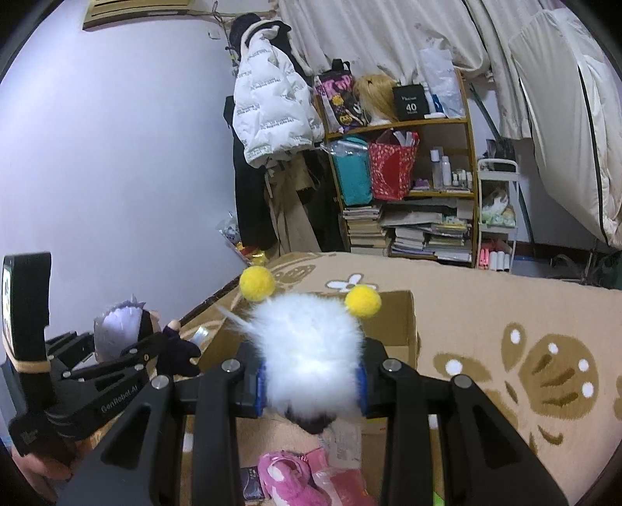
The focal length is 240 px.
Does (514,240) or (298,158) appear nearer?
(514,240)

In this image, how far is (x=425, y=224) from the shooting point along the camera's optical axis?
1060 mm

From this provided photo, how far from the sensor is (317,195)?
1302mm

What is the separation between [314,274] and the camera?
1.933ft

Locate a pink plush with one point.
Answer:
(289, 478)

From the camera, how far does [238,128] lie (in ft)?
2.805

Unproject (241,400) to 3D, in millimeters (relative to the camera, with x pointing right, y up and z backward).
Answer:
(-23, -47, -67)

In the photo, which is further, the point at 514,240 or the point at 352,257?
the point at 514,240

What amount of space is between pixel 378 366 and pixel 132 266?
1265 mm

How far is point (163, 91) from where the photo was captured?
0.887 m

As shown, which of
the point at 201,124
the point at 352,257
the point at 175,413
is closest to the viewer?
the point at 175,413

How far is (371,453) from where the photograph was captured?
8.00 inches

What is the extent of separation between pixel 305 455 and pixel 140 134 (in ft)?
4.551

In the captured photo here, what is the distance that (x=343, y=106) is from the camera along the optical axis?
94.1 centimetres

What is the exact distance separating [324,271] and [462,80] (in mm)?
941

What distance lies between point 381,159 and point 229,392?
1028 mm

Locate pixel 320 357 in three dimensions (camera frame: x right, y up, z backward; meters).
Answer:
(0.003, -0.037, -0.085)

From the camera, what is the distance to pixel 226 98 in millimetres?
975
